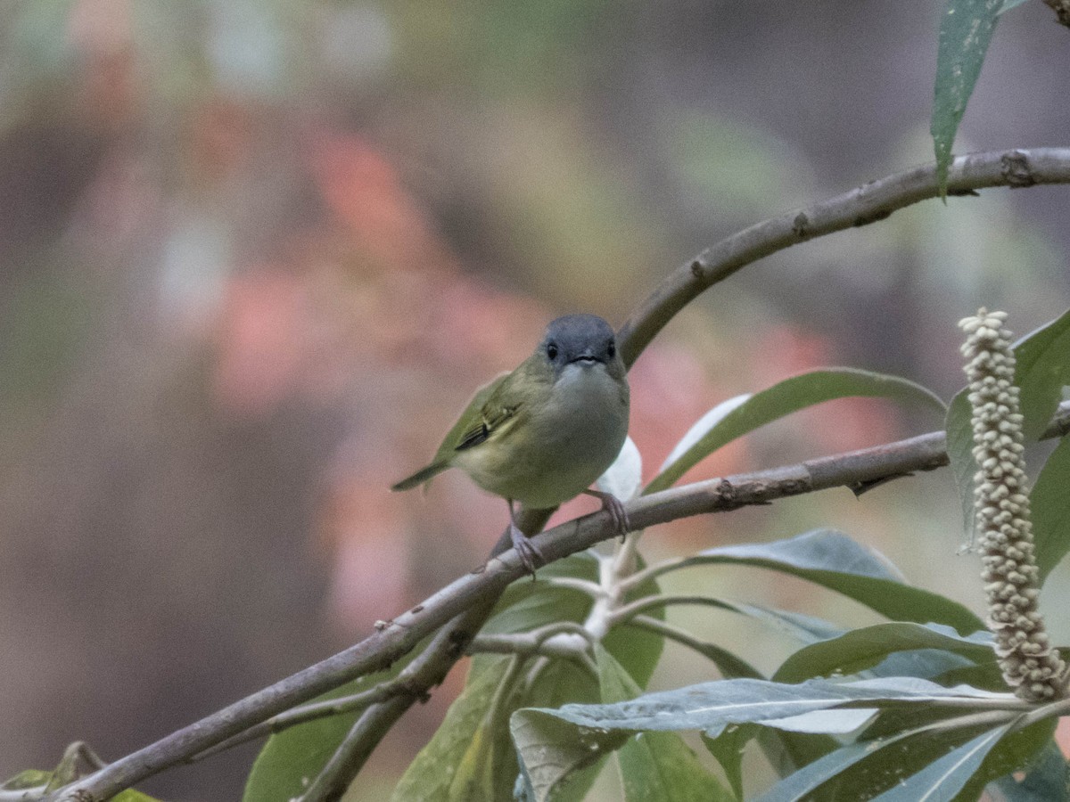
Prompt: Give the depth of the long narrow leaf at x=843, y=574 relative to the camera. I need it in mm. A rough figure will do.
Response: 402

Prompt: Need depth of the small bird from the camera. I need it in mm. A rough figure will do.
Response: 470

